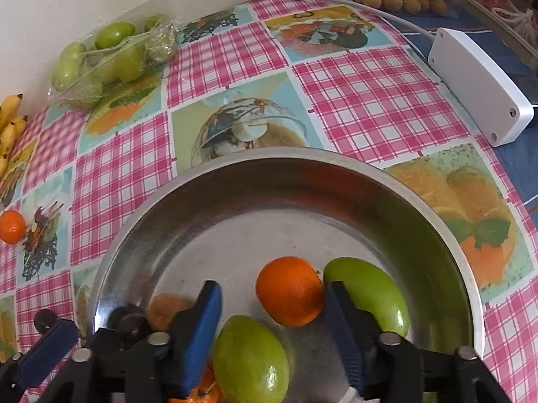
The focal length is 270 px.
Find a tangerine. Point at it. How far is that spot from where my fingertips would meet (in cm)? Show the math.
Where the fingertips would meet: at (273, 290), depth ~ 12.9 cm
Tangerine: at (289, 287), depth ~ 12.4 cm
Ahead = object depth - fingertip depth = 12.4 - 12.9 = -0.5 cm
Right of the fingertips ~ 0.7 cm
Down from the fingertips ~ -0.3 cm
Straight-line distance = sqrt(ahead**2 + right**2 + down**2) = sqrt((-0.5)**2 + 0.7**2 + (-0.3)**2) = 0.9 cm
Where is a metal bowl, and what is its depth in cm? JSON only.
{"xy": [240, 210], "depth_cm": 17.7}
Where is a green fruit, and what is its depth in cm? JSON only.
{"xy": [250, 361], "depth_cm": 11.7}
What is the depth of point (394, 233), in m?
0.146
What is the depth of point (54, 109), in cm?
31.4
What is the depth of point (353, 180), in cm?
14.8
